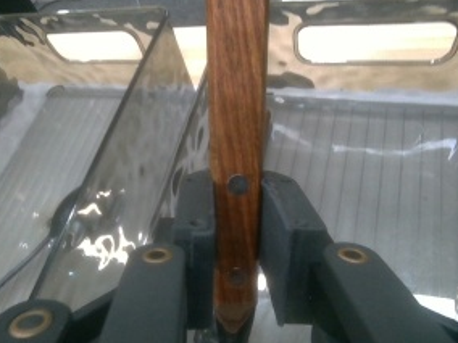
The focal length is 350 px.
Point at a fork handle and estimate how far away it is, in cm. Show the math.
Pixel: (236, 103)
Opposite edges: (210, 157), (262, 157)
Span in the image = 262 − 210 = 52 px
Actual span ≈ 1.3 cm
Distance from the camera = focal length × actual span ÷ span in the image = 350 × 1.3 ÷ 52 = 8.8 cm
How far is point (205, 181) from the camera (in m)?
0.09
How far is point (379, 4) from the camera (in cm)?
17.9
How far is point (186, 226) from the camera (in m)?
0.07
